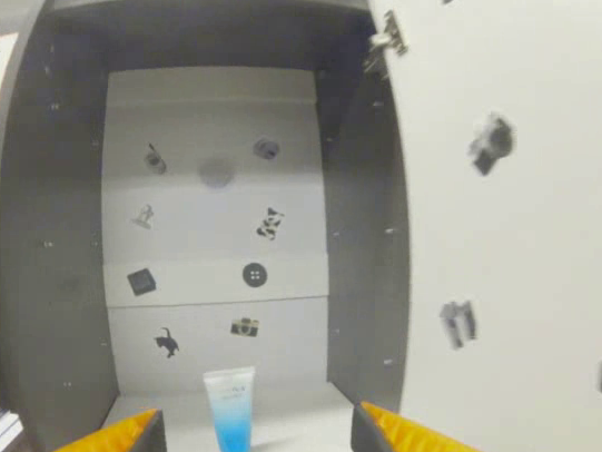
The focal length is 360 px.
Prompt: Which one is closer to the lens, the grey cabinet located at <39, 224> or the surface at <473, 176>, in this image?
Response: The surface at <473, 176>

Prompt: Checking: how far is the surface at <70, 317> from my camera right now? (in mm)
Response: 328mm

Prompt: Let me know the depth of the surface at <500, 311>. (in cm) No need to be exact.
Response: 21cm

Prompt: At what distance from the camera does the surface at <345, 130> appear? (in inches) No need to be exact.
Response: 19in

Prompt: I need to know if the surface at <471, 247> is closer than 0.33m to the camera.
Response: Yes

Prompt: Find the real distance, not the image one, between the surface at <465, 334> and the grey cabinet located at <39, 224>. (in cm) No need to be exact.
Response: 38cm

